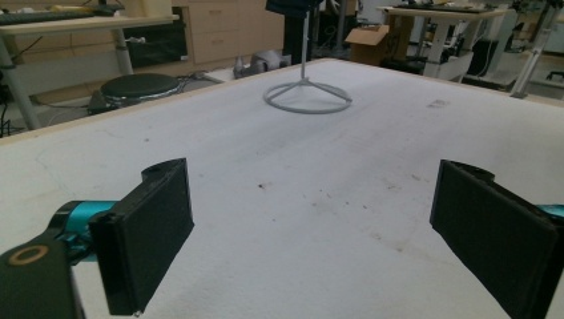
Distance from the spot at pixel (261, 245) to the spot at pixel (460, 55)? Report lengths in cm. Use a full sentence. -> The real-world distance between the spot at pixel (460, 55) and the spot at pixel (261, 245) is approximately 268.8cm.
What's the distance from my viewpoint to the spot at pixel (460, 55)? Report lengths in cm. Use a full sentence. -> The spot at pixel (460, 55) has a depth from the camera of 227.9cm.
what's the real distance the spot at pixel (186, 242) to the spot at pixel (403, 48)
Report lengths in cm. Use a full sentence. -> Measured point to point, the spot at pixel (186, 242) and the spot at pixel (403, 48) are 265.0cm apart.
